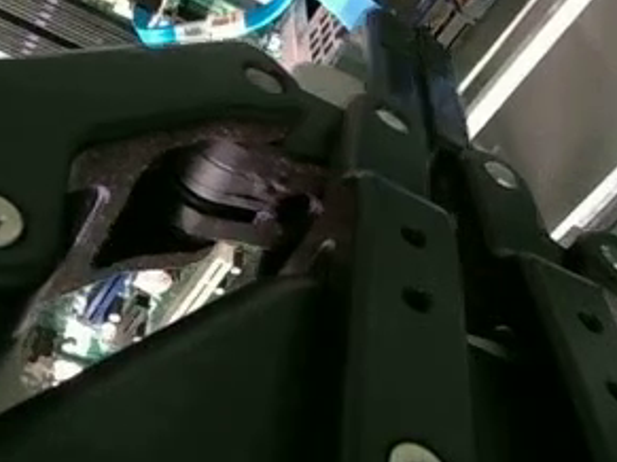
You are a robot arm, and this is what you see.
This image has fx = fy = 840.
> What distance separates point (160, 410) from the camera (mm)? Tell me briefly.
71 mm or so.
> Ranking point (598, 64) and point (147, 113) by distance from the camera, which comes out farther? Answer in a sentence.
That would be point (598, 64).
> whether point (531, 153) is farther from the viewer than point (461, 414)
Yes.
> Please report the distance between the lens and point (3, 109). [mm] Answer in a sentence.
The camera is 83 mm from point (3, 109).
